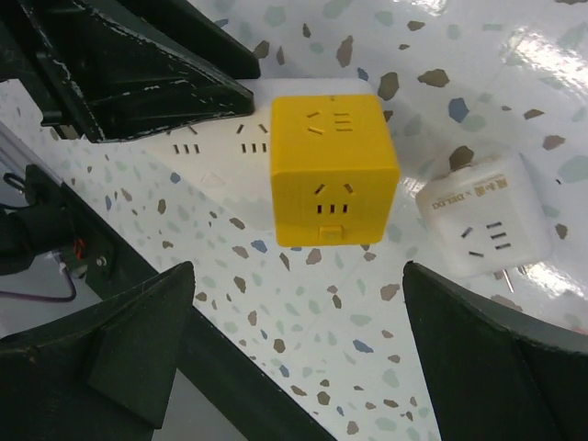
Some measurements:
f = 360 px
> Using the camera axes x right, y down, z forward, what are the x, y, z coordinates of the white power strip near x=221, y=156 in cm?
(-4.7, -4.1, 21.6)
